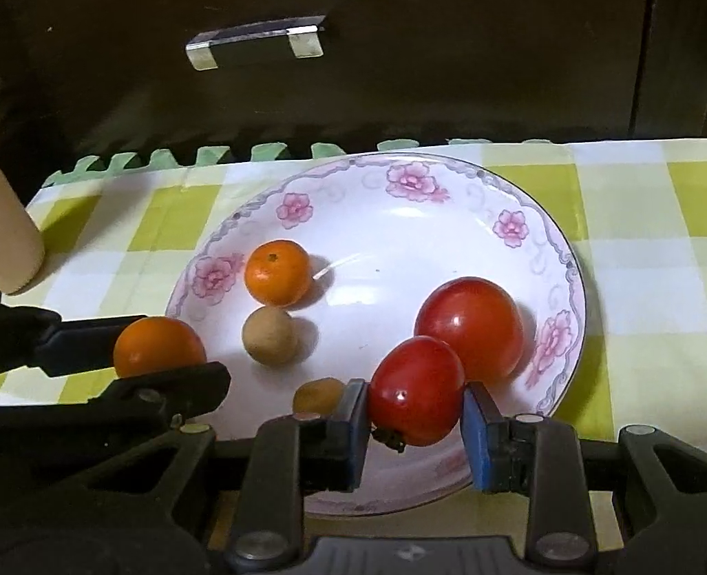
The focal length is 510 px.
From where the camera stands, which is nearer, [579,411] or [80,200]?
[579,411]

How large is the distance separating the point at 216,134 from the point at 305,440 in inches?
12.18

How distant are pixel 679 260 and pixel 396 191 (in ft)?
0.50

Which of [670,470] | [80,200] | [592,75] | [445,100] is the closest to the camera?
[670,470]

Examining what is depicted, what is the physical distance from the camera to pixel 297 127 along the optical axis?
340 millimetres

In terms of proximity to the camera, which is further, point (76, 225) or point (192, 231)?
point (76, 225)

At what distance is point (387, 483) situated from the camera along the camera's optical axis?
178mm

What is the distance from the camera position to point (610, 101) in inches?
10.48

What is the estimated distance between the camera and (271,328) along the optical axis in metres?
0.22

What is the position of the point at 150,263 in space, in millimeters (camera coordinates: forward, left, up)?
(307, 129, 14)

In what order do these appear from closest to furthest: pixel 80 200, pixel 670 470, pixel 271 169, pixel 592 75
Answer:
pixel 670 470 < pixel 592 75 < pixel 271 169 < pixel 80 200

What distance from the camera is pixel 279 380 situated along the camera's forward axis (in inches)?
8.98

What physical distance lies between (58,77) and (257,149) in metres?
0.19

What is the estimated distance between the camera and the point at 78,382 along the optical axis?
259 millimetres

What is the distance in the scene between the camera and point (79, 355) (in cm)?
16.2

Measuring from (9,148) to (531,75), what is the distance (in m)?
0.46

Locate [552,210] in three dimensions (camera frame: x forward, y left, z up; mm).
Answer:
(260, -107, 41)

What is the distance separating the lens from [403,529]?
18.2 centimetres

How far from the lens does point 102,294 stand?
0.30 metres

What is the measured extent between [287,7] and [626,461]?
291 mm

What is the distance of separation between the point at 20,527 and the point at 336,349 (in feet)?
0.60

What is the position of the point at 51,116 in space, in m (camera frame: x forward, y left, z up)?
(0.382, 0.273, 0.148)
